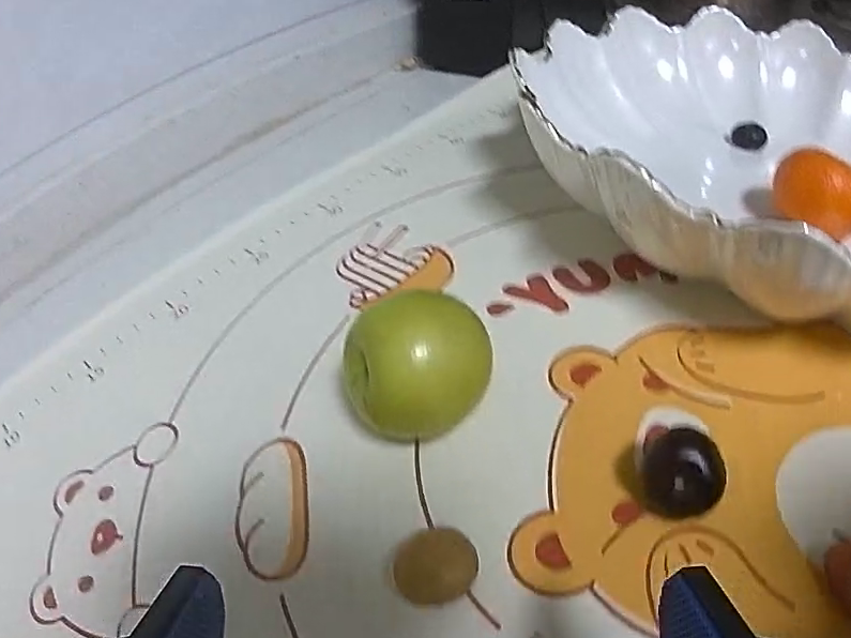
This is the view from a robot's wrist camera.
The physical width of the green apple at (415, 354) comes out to 2 in.
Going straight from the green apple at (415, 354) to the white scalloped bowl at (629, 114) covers 9 in.
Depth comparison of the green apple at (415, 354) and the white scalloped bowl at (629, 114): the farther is the white scalloped bowl.
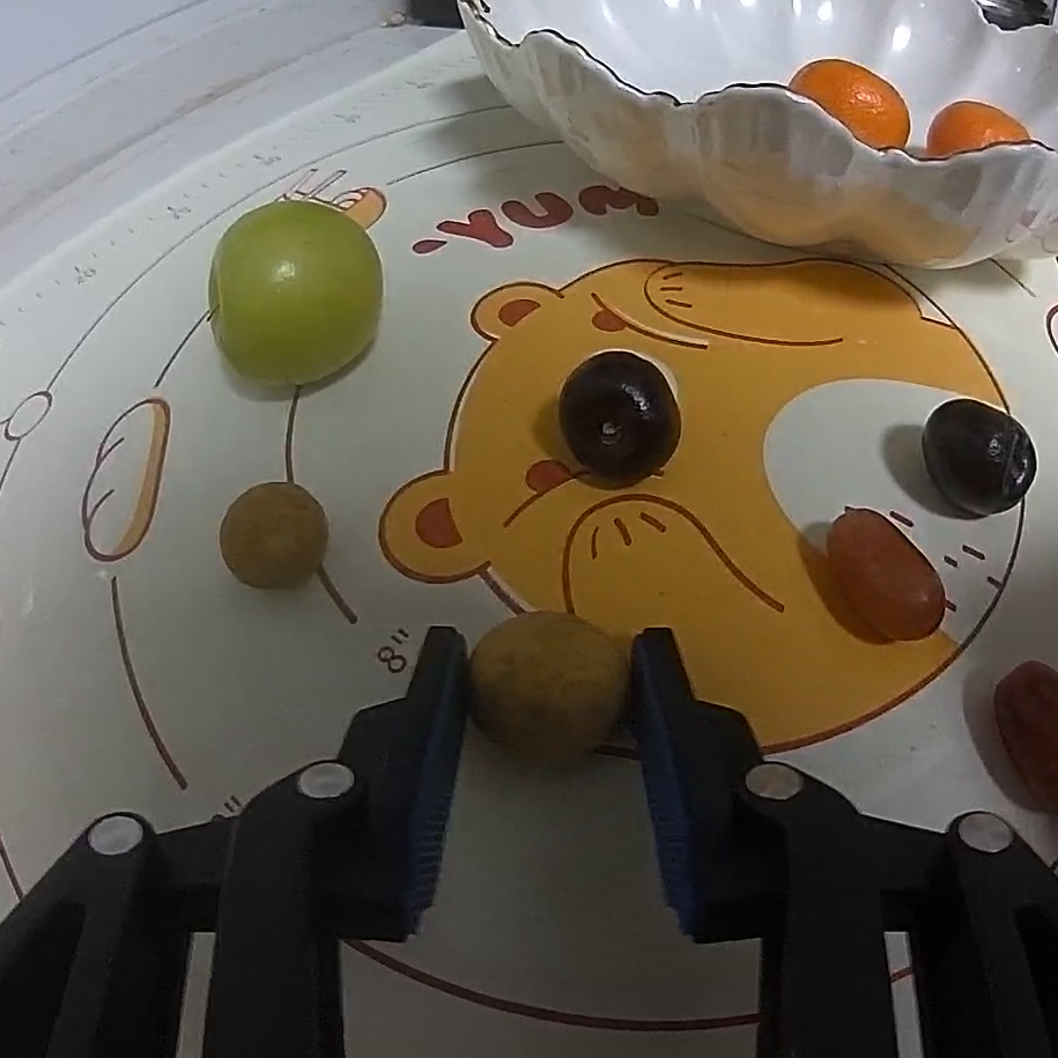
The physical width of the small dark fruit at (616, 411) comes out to 1 in.
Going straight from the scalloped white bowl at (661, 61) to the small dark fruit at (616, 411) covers 10 in.
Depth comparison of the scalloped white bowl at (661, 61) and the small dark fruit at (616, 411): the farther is the scalloped white bowl.
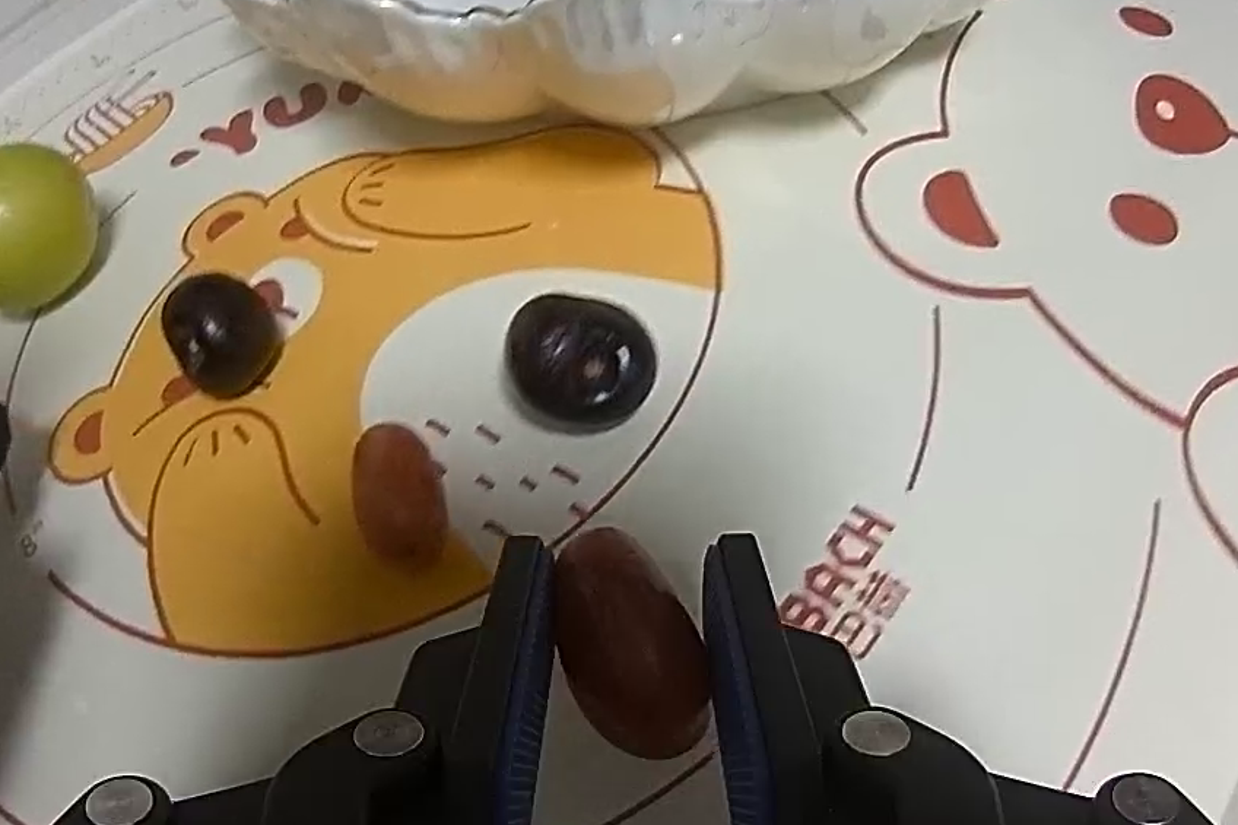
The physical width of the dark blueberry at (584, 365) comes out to 1 in.
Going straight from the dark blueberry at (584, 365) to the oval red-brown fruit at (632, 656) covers 3 in.
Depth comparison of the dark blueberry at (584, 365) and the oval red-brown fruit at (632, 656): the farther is the dark blueberry.
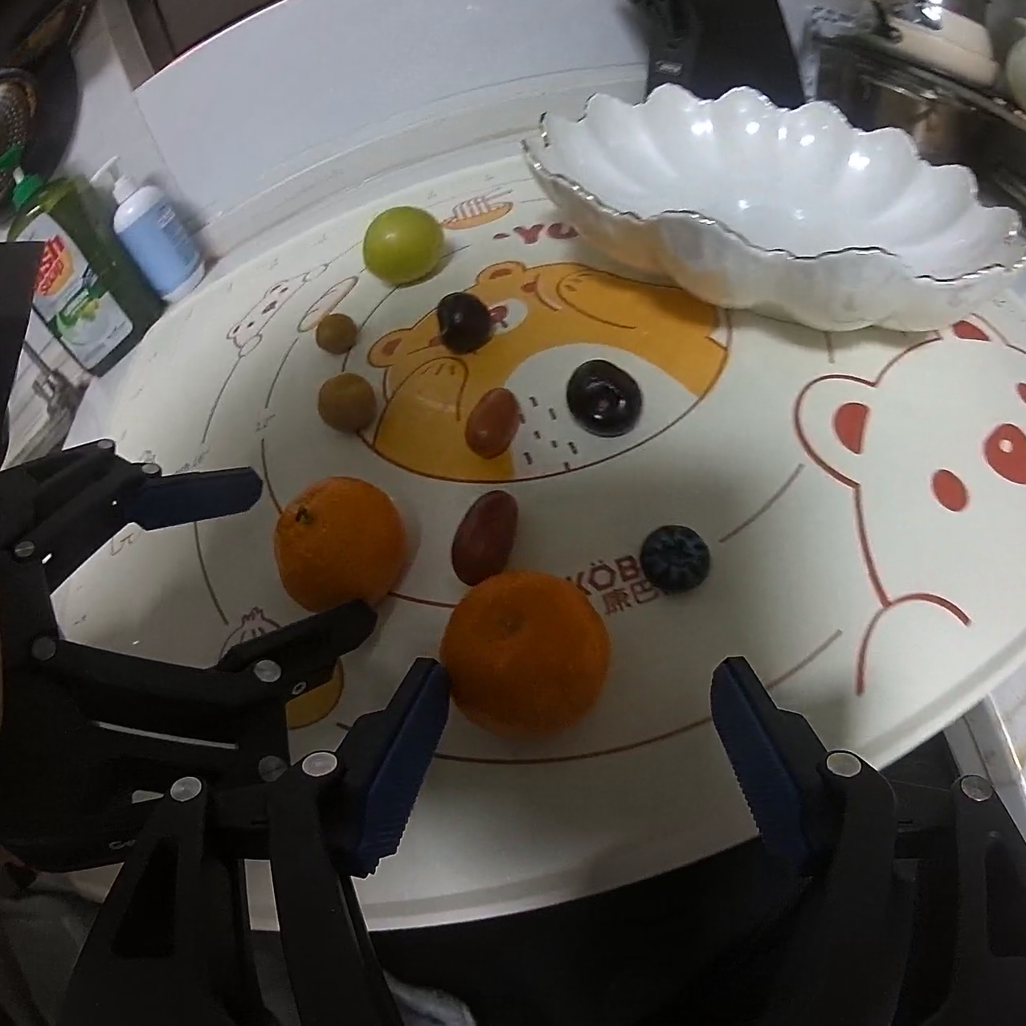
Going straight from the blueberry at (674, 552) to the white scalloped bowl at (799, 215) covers 10 in.
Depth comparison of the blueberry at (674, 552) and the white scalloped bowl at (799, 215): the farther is the white scalloped bowl.
